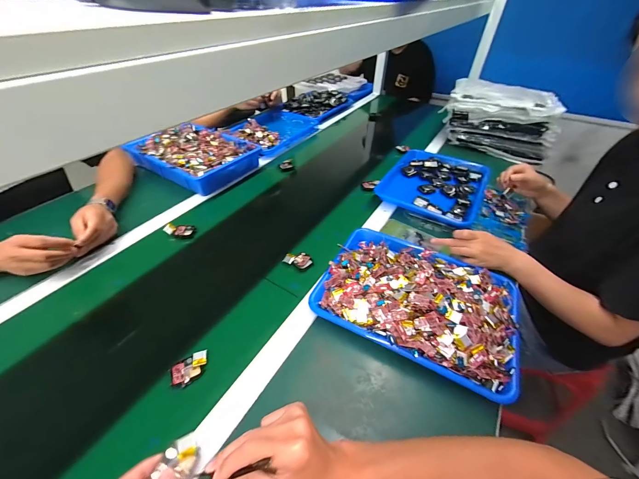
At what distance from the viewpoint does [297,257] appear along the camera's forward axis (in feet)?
1.924

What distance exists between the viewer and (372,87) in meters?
1.454

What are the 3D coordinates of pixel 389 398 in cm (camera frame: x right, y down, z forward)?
(10.0, 22.6, 39.7)

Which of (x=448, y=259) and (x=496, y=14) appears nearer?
(x=448, y=259)

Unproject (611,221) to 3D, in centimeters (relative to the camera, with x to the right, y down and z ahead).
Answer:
(65.3, -4.0, 62.4)

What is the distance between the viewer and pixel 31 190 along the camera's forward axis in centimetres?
70.3

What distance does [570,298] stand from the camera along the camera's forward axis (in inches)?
20.77

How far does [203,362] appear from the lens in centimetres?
41.9

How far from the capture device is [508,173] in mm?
704

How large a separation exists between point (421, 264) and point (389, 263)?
0.058 metres

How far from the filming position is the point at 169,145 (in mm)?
850

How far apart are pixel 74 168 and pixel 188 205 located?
38.4cm

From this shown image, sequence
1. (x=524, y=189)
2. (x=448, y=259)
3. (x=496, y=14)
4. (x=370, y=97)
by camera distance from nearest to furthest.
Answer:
(x=448, y=259) < (x=524, y=189) < (x=496, y=14) < (x=370, y=97)

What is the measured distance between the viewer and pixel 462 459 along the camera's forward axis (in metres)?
0.311

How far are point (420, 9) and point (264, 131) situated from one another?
2.008ft

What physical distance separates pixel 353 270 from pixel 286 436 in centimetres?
30.8

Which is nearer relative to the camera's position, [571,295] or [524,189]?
[571,295]

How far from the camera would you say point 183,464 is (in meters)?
0.310

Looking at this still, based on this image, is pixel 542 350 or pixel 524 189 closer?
pixel 542 350

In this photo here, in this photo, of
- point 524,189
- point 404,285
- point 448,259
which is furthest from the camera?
point 524,189

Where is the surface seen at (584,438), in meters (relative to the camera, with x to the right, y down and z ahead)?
(0.884, 0.663, 0.929)

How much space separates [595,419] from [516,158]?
896 millimetres

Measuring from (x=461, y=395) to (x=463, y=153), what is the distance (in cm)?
92.6
